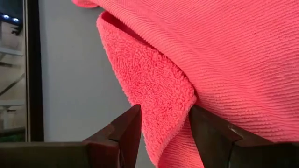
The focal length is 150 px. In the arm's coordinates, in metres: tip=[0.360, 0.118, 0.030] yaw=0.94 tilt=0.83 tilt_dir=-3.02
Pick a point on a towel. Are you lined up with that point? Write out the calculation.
Towel: pixel (154, 89)
Where the gripper would land if lowered vertically: (164, 112)
Offset right in the picture: about -0.008 m
Offset up in the picture: about 0.018 m
Picture right, in the arm's axes = (cos(yaw), sin(yaw)) = (cos(0.94), sin(0.94)) = (0.590, 0.808)
Picture up, in the arm's axes = (-sin(yaw), cos(yaw)) = (-0.808, 0.590)
Move = offset right * picture right + offset up * picture up = -0.008 * (0.590, 0.808) + 0.018 * (-0.808, 0.590) = (-0.019, 0.004) m
Goal = tip + move = (0.360, 0.118) + (-0.019, 0.004) = (0.341, 0.122) m
Length of the move = sqrt((-0.019)^2 + 0.004^2) = 0.019 m
Lined up (within 0.02 m)? 0.019 < 0.02, so yes
